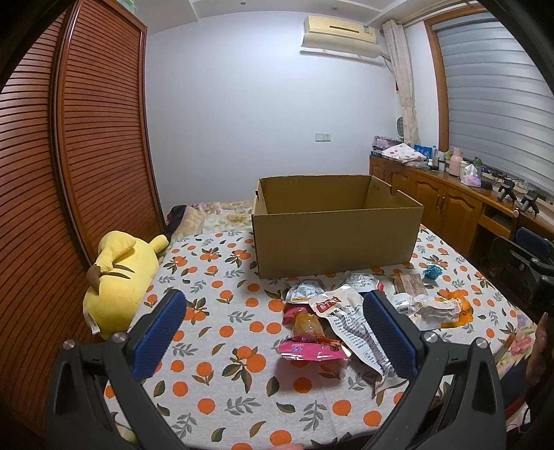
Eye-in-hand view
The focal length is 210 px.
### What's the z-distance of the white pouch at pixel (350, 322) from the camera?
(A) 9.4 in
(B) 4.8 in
(A)

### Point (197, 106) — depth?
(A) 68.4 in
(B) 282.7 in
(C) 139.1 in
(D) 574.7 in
(A)

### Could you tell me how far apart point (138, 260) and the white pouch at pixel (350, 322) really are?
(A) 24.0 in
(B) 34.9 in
(A)

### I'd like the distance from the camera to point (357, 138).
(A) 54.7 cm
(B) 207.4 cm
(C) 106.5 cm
(B)

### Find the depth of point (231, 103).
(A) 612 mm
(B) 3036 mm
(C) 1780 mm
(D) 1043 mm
(C)

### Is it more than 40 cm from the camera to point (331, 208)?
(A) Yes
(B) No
(A)

